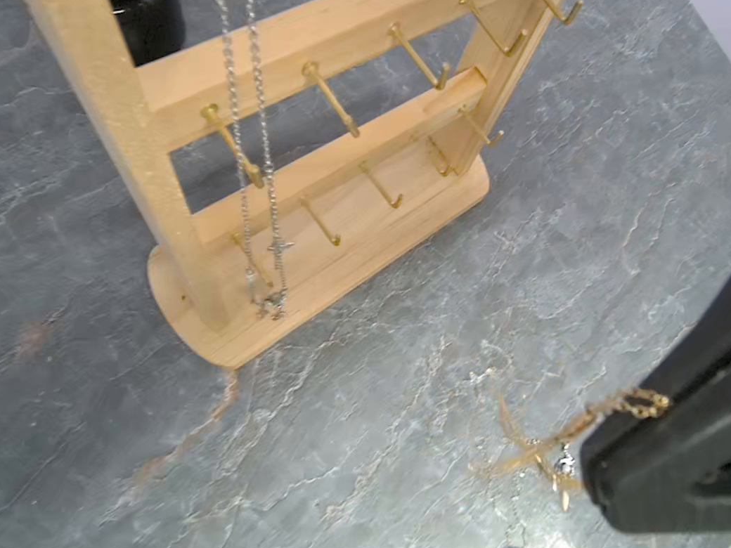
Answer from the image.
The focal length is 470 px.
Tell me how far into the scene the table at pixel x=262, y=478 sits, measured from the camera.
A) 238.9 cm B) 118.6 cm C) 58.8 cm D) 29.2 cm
D
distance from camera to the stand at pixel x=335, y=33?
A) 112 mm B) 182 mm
B
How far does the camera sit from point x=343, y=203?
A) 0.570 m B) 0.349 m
B
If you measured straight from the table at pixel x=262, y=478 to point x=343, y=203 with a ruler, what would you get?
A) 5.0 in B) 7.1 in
B
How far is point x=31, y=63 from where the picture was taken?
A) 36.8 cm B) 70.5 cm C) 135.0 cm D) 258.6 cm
A
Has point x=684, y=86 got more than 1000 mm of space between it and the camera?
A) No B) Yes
A
